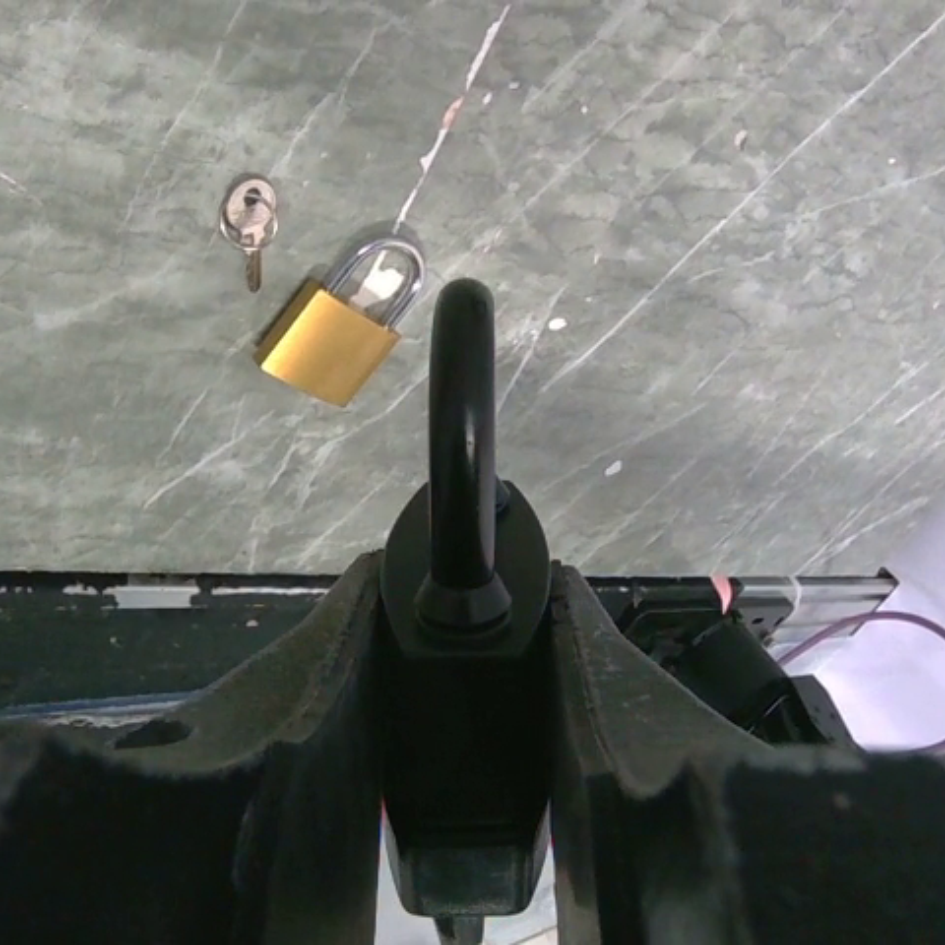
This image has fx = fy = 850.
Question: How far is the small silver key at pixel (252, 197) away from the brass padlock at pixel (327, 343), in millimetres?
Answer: About 50mm apart.

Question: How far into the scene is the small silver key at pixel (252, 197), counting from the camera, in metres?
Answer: It's roughly 0.230m from the lens.

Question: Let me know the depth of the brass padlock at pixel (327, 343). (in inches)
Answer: Maybe 10.4in.

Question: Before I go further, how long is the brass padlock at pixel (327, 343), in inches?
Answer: 2.3in or so.

